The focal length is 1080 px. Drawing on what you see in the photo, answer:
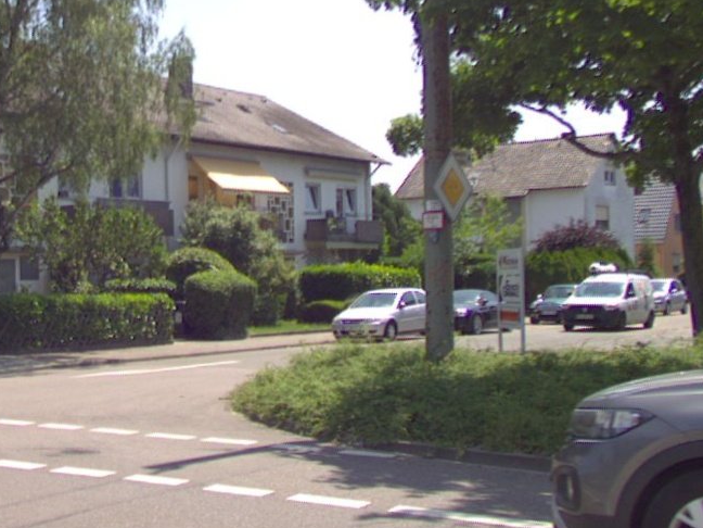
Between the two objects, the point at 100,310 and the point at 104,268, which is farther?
the point at 104,268

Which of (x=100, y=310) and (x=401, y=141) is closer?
(x=401, y=141)

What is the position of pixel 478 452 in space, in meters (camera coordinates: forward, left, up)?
(10.04, -1.06, -1.60)

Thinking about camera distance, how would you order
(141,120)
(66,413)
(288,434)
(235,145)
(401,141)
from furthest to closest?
(235,145)
(141,120)
(401,141)
(66,413)
(288,434)

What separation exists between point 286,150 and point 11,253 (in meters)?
16.2

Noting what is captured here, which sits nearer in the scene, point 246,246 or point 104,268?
point 104,268

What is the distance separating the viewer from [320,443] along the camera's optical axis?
1108cm

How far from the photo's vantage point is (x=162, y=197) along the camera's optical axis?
3875cm

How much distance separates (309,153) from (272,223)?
15.0 ft

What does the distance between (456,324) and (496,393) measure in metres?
23.1

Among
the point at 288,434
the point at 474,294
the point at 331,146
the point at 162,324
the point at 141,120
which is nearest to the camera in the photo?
the point at 288,434

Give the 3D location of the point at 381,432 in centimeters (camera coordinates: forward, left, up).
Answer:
(1088, -26, -158)

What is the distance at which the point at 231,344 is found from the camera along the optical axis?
30.1 metres

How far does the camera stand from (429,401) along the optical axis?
37.2ft

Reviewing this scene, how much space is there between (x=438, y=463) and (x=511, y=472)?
0.61m

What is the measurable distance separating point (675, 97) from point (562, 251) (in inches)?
1671

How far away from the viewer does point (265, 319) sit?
34898mm

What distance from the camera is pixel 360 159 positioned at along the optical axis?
167 feet

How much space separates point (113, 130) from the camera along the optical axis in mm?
23869

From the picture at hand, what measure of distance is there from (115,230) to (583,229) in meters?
46.5

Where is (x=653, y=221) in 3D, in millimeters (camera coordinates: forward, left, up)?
(84051, -20298, 2907)

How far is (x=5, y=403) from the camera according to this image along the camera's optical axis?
14.2 metres

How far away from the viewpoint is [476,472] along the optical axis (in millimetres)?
9388
